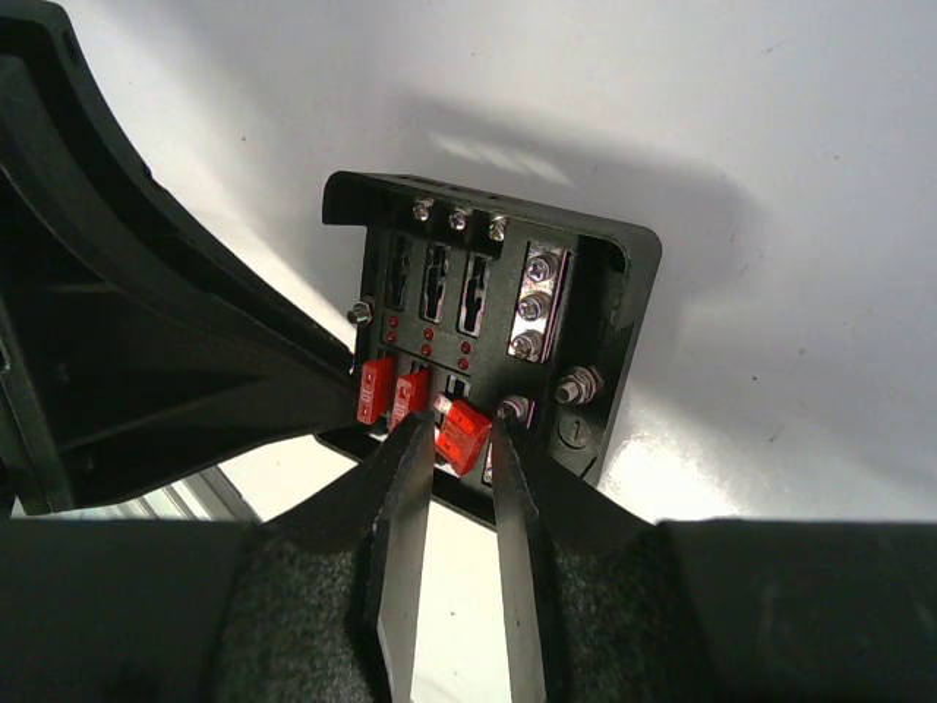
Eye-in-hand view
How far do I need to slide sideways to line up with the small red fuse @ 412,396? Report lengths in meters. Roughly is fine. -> 0.01 meters left
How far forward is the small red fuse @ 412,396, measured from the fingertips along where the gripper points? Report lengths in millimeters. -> approx. 13 millimeters
